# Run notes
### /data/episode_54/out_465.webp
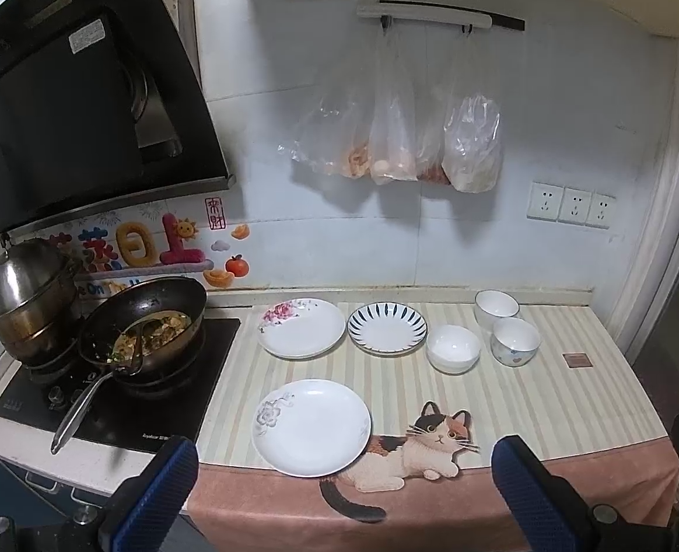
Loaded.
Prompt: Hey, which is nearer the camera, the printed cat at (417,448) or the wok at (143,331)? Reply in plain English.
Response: Of the printed cat at (417,448) and the wok at (143,331), the one in front from the camera's view is the printed cat.

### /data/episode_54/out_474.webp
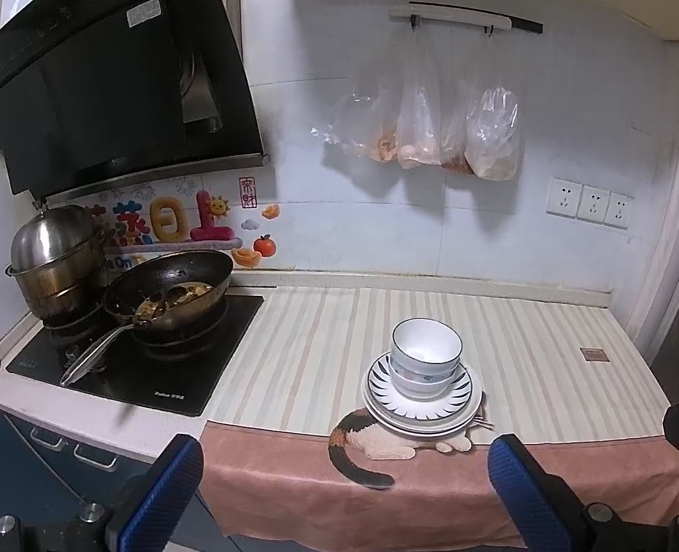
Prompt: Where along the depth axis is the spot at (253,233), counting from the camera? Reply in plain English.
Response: The distance between the lens and the spot at (253,233) is 93.6 cm.

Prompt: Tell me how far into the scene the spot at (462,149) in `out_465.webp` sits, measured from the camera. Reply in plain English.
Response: The spot at (462,149) in `out_465.webp` is at a depth of 59.1 cm.

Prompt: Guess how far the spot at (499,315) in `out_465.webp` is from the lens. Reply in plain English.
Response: The camera's distance to the spot at (499,315) in `out_465.webp` comes out to 80.8 cm.

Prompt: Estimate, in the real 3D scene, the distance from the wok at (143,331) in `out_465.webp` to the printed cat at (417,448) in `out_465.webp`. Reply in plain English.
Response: The vector from the wok at (143,331) in `out_465.webp` to the printed cat at (417,448) in `out_465.webp` has a length of 64.2 cm.

